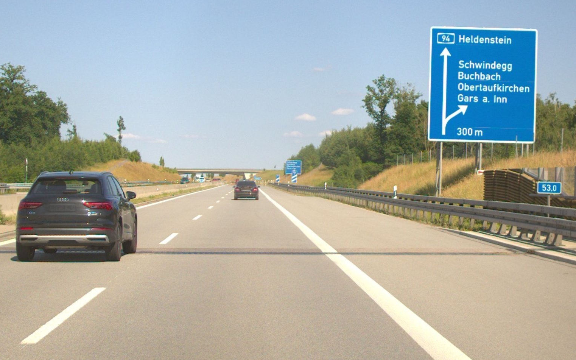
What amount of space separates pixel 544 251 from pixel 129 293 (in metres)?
12.0

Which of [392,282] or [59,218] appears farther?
[59,218]

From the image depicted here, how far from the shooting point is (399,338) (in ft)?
40.5

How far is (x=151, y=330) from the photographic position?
42.0 ft

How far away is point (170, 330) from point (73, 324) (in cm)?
102

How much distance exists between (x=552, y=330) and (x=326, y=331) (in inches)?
90.1

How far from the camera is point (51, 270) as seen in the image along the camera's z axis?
20527 mm

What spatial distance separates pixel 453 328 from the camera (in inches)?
520

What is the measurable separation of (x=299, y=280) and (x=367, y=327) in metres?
6.00

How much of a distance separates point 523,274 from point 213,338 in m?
9.51

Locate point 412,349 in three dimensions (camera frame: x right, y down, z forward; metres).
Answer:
(1.11, 1.50, 11.58)

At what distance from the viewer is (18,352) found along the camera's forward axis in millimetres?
10922

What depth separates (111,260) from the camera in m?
20.6

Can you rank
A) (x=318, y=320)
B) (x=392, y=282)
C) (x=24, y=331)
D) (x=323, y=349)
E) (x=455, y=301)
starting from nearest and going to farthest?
(x=323, y=349) < (x=24, y=331) < (x=318, y=320) < (x=455, y=301) < (x=392, y=282)

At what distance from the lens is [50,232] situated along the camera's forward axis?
65.7ft

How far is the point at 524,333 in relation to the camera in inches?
504

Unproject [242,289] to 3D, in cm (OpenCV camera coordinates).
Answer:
(-61, 147, 1754)

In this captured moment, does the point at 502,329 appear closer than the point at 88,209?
Yes

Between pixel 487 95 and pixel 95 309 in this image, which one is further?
pixel 487 95

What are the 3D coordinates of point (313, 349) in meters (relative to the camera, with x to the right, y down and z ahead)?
(0.23, 1.49, 11.47)

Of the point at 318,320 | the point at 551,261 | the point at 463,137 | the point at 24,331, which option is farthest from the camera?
the point at 463,137

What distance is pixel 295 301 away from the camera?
15813 mm

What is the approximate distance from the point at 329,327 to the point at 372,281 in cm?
596
